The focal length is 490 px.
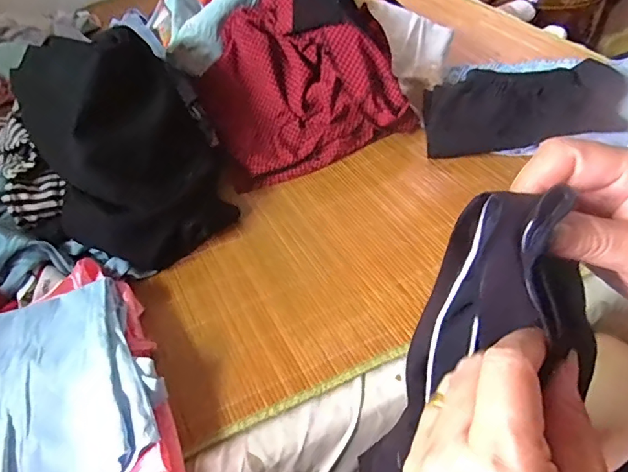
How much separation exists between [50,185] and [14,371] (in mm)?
258

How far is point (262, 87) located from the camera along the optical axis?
2.552 feet

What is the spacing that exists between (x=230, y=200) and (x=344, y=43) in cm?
28.4

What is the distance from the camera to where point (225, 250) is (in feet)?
2.184

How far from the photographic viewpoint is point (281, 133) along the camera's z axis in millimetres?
779

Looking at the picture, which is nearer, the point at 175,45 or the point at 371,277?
the point at 371,277

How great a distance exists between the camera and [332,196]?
728 millimetres

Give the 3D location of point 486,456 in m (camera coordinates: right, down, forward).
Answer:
(0.058, 0.074, 0.163)

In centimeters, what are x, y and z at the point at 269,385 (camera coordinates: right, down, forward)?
(-4.8, 15.8, 51.1)

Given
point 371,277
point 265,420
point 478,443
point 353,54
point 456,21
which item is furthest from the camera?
point 456,21

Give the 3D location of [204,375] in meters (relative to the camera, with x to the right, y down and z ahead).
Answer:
(-0.119, 0.152, 0.524)

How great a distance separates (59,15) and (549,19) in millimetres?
1456

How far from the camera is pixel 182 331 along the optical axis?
57.0cm

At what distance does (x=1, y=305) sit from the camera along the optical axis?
60.7cm

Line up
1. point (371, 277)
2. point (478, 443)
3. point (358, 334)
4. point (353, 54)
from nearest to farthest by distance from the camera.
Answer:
point (478, 443) < point (358, 334) < point (371, 277) < point (353, 54)

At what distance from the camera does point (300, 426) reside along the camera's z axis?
489 mm

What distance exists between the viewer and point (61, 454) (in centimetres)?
44.7

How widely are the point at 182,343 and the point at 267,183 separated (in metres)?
0.300

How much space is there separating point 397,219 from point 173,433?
1.280 ft

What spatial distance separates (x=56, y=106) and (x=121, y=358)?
356 mm

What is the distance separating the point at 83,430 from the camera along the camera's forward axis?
46.1 cm

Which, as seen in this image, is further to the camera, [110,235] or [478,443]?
[110,235]

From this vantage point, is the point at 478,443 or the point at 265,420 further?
the point at 265,420
